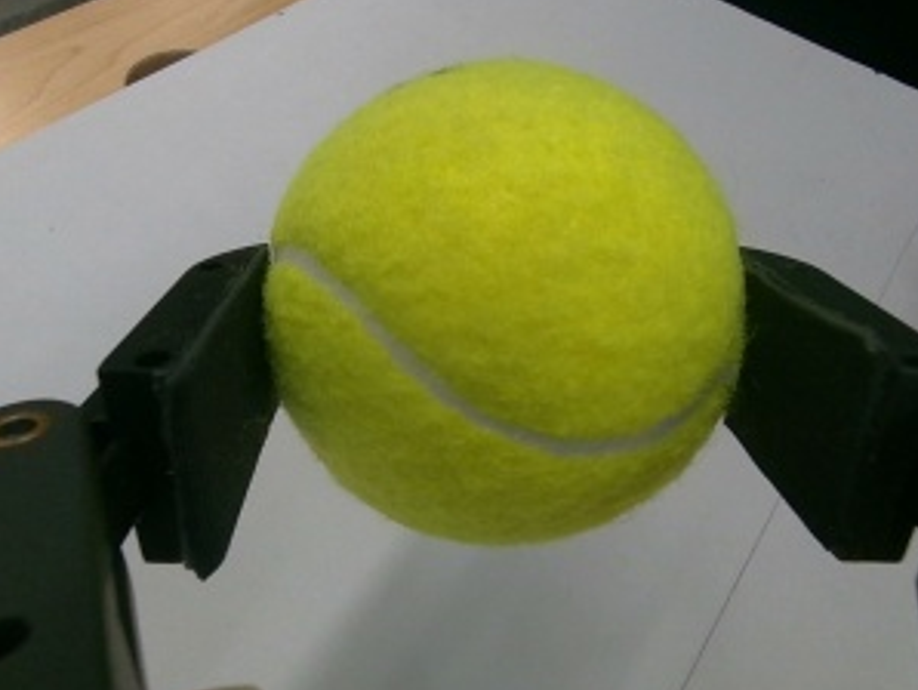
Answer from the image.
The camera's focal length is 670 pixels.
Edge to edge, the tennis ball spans 67 mm.
